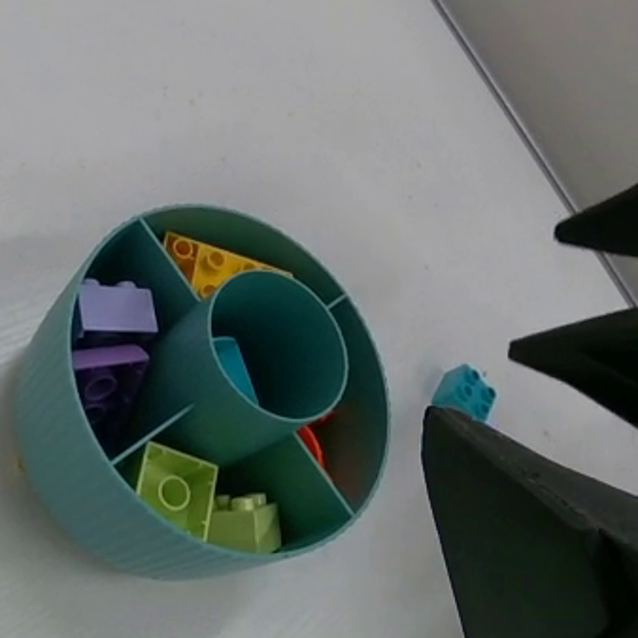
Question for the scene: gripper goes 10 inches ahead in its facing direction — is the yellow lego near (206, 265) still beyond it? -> Nope.
